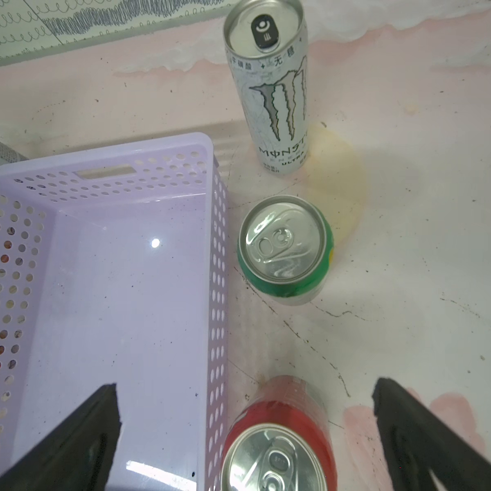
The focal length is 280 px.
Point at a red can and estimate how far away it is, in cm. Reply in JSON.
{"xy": [279, 449], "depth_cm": 14.4}
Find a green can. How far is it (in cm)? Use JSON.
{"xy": [285, 242], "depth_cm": 17.3}
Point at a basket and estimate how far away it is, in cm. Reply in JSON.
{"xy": [91, 295], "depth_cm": 32.2}
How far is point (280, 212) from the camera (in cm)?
17.9
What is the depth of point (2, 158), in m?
0.33
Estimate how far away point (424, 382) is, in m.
0.23
